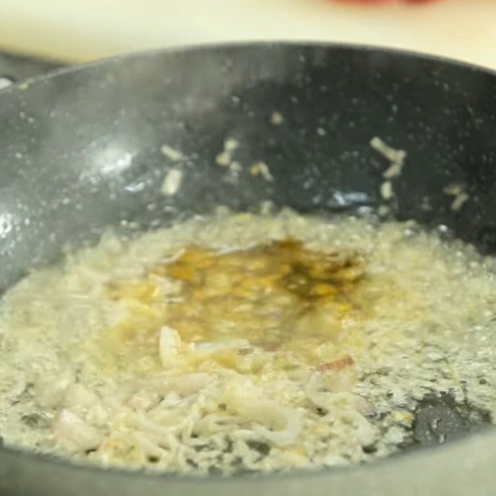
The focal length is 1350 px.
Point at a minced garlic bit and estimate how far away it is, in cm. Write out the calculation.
Pixel: (389, 152)
Opposite edges: (371, 139), (403, 162)
Size in the image = sqrt((403 - 371)^2 + (162 - 139)^2) = 39 px
True size ≈ 1.2 cm
Distance = focal length * true size / size in the image = 1350 * 1.2 / 39 = 41.5 cm
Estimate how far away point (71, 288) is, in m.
0.383
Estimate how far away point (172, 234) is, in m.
0.406
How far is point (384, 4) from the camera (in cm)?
43.4
